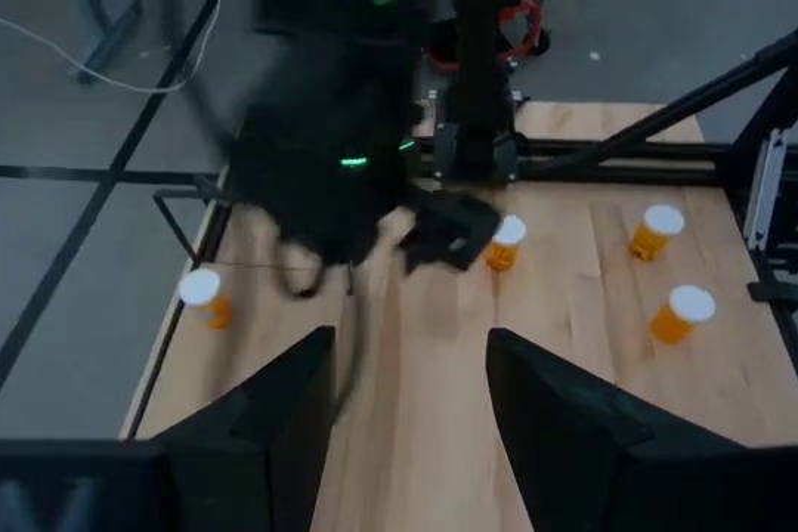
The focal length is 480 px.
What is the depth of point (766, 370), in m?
0.540
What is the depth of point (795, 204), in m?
0.684
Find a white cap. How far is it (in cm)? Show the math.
Position in the image: (690, 300)
Edge pixels: (670, 304), (714, 304)
Span in the image = 714 - 670 = 44 px
Physical span ≈ 4.6 cm
Distance = focal length · physical span / span in the image = 480 · 4.6 / 44 = 50.2 cm
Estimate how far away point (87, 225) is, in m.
1.854
